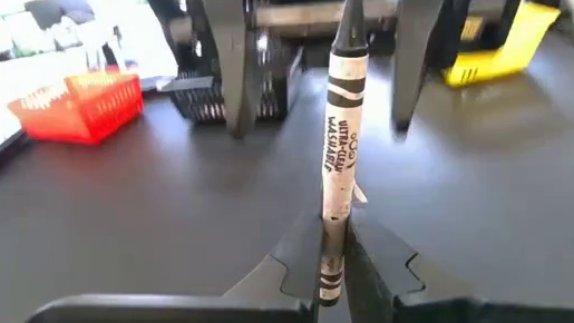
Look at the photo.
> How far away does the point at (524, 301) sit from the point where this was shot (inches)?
7.3 inches.
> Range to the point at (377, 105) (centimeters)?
40.1 centimeters, roughly.
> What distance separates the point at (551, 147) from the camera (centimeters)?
That's 28.7 centimeters.
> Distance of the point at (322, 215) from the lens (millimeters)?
Close to 97 millimeters.
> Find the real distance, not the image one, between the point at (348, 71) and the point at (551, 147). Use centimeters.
I'd say 28.9 centimeters.
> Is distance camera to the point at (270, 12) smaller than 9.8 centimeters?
No.
